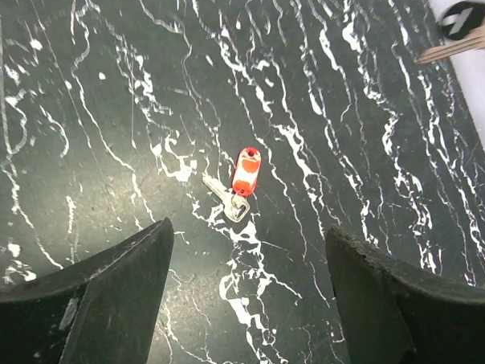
Operator: Relative to the gripper, is the silver key at [227, 202] positioned on the left or the right in this image?
Robot: left
Operator: Estimate from the photo: is the red key at [246, 170] more than 9 centimetres from the gripper's fingertips in a straight line? (Y/N)
Robot: Y
